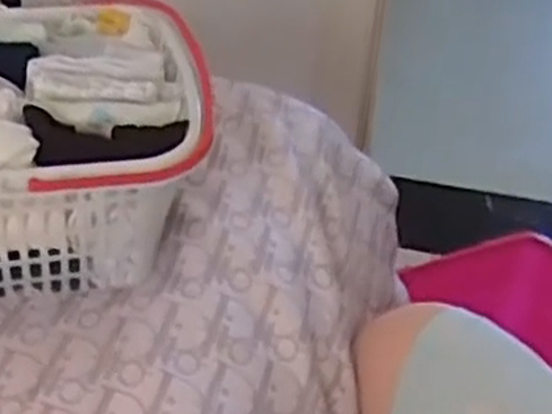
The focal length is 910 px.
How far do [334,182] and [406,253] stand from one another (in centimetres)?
62.7

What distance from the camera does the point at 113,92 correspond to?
0.523 meters

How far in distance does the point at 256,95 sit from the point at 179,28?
0.462 feet

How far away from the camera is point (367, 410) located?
0.601 m

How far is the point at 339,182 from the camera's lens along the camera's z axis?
2.256ft

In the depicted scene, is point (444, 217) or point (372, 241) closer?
point (372, 241)

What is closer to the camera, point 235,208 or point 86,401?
point 86,401

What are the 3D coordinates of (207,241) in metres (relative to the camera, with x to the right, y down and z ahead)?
(-0.044, 0.022, 0.581)

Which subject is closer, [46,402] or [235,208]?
[46,402]

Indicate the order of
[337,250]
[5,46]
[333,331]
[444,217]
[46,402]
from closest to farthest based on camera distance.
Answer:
[46,402] → [5,46] → [333,331] → [337,250] → [444,217]

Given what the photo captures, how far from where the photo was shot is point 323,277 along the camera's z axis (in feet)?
1.969

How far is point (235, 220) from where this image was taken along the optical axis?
0.598m

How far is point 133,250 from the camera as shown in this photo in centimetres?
52.8

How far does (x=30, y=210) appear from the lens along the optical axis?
47.2cm

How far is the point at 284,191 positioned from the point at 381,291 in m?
0.134

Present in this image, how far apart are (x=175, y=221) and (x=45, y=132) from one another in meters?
0.122

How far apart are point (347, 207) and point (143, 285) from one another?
0.194 meters

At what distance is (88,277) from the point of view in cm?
53.4

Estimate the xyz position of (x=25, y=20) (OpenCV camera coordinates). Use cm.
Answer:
(-15.9, -11.9, 56.1)

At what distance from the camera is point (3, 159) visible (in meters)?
0.471

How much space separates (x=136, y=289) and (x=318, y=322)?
119 millimetres

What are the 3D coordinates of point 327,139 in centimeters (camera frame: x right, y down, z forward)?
(3.9, -5.2, 70.7)

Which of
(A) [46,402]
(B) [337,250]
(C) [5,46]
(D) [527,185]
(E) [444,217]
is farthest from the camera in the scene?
(D) [527,185]
